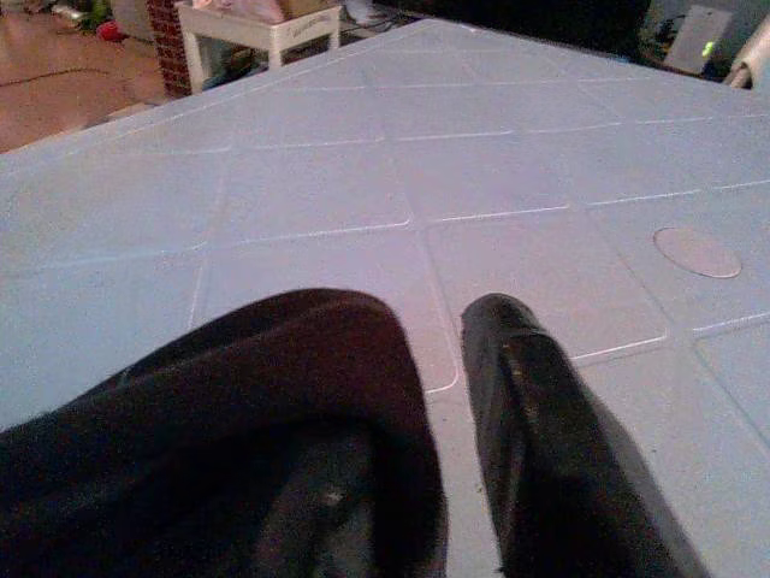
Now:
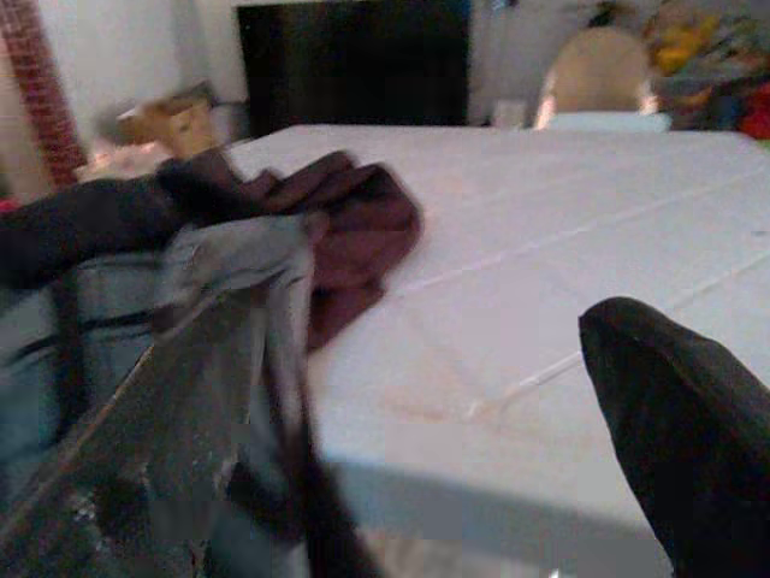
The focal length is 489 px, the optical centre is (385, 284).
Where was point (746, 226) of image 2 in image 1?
out of view
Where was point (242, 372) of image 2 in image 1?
on the gripper
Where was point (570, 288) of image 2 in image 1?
out of view
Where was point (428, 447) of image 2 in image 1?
out of view
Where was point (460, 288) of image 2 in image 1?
out of view
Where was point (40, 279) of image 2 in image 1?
out of view
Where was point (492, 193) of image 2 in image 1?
out of view
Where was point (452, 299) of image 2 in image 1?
out of view
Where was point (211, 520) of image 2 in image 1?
on the gripper
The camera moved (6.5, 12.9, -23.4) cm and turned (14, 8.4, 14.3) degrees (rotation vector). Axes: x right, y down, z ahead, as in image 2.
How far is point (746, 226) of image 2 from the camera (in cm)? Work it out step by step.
Match in image 1: out of view, so can't triangulate
Depth ≈ 38.9 cm
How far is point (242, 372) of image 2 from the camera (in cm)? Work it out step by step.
Match in image 1: it moves with the camera, so can't triangulate
Depth ≈ 8.5 cm
